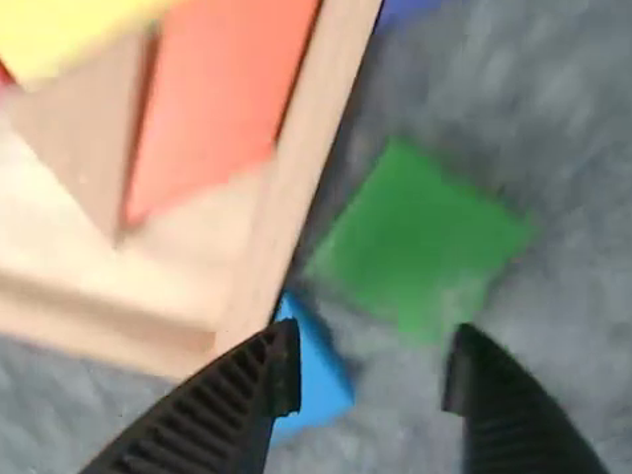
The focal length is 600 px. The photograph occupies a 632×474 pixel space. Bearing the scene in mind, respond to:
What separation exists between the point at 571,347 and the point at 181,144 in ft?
0.362

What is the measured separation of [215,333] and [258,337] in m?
0.037

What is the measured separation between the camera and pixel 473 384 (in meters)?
0.108

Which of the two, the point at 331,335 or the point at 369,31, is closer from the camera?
the point at 369,31

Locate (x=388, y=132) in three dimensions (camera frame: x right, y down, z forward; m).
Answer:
(0.016, -0.024, 0.137)

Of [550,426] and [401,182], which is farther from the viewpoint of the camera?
[401,182]

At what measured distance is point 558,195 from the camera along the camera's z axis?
14.0 centimetres

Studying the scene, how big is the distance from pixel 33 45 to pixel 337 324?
9.4 centimetres

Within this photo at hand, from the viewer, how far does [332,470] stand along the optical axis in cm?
17.9

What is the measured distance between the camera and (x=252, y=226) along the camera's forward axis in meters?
0.136

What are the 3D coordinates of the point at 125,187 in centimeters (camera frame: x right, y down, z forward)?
(-4.2, -1.1, 13.3)

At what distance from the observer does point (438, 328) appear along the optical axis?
0.157 m

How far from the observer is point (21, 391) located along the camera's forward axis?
17.2 cm

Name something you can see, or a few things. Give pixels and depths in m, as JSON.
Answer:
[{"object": "wooden tray", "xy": [310, 154], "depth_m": 0.129}]

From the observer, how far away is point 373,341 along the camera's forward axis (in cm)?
16.0

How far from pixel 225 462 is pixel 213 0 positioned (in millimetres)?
83

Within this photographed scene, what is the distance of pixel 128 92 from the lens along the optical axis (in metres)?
0.124

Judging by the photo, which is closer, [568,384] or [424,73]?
[424,73]
